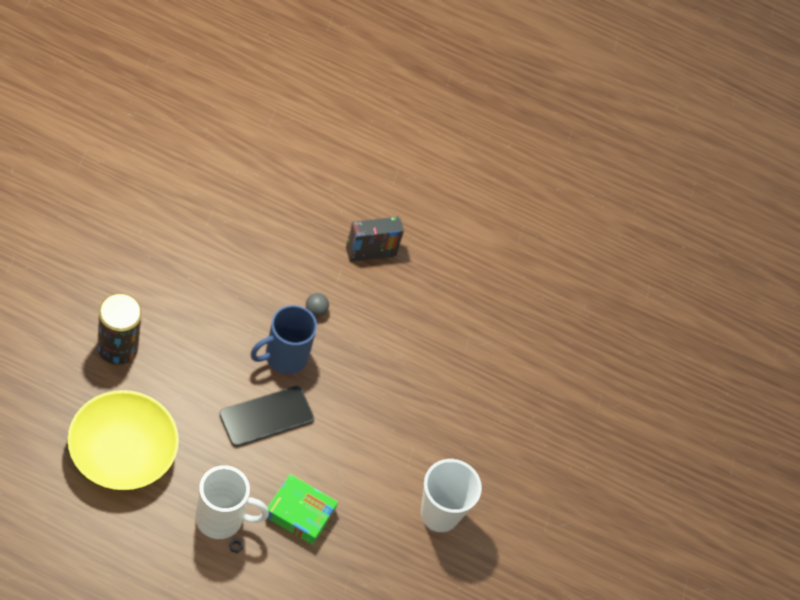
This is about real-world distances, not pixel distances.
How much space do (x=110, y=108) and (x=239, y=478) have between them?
77.4cm

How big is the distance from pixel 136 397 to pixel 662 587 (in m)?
0.885

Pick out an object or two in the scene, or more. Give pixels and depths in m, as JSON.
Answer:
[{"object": "mug", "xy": [288, 340], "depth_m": 3.086}, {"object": "box", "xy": [374, 239], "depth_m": 3.137}]

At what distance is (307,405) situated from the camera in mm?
3028

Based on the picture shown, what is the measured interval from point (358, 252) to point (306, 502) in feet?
1.542

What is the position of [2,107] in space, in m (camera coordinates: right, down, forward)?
(-0.683, -0.331, 3.226)

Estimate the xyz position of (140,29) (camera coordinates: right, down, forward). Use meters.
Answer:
(-0.464, -0.483, 3.356)

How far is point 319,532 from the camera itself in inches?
114.59

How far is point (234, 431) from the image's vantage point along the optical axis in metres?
2.984

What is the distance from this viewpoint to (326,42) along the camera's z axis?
11.188 ft

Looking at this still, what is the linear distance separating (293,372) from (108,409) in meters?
0.308

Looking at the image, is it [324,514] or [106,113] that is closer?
[324,514]

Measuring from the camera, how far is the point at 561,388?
10.270ft

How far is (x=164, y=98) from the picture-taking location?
10.796 feet

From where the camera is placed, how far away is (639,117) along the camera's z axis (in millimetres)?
3442

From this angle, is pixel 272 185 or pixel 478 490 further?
pixel 272 185

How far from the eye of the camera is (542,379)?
3133mm

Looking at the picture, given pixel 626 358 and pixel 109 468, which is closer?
pixel 109 468
